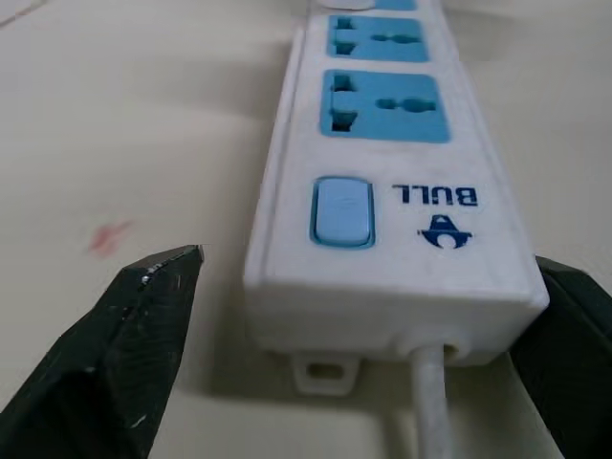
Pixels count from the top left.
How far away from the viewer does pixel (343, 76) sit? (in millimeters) 113 millimeters
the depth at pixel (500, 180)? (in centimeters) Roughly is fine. 9 centimeters
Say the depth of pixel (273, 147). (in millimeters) 93 millimeters
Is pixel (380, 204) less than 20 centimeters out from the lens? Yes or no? yes
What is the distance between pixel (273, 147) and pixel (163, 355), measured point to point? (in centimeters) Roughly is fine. 5 centimeters
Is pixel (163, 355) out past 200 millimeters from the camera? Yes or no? no
